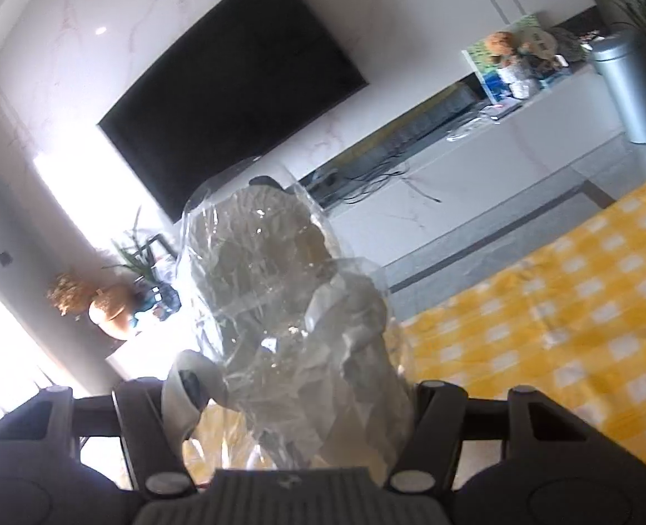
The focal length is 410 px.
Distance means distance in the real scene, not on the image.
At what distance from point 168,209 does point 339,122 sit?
0.957 m

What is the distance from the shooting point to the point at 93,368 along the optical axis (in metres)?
2.459

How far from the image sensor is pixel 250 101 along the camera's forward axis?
66.91 inches

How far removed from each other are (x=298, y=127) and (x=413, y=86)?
21.23 inches

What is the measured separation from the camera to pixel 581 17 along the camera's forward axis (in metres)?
1.363

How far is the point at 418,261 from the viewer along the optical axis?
64.72 inches

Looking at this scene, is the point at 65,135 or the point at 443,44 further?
the point at 65,135

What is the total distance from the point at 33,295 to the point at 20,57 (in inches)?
61.58

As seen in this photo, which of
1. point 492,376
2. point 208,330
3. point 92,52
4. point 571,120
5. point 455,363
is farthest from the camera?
point 92,52

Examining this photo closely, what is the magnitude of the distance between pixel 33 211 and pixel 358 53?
2.282 metres

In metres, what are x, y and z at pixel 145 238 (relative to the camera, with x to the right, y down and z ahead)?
(-0.997, -0.136, 2.201)

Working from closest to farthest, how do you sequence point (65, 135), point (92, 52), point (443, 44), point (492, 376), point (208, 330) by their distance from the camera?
point (208, 330)
point (492, 376)
point (443, 44)
point (92, 52)
point (65, 135)

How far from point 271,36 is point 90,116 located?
113.8 cm

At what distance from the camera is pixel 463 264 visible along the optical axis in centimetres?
141.5

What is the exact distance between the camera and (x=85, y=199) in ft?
7.165

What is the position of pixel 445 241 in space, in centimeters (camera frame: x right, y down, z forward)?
(49.6, -8.5, 163.7)

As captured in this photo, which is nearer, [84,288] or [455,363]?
[455,363]

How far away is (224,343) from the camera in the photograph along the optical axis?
3.88 inches

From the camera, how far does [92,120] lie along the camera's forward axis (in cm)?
194.6

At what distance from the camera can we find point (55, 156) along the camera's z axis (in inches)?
82.08

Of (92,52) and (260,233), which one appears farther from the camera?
(92,52)

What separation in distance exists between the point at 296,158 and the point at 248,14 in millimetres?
708

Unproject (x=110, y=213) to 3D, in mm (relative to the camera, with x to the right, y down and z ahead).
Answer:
(-1229, -292, 2197)
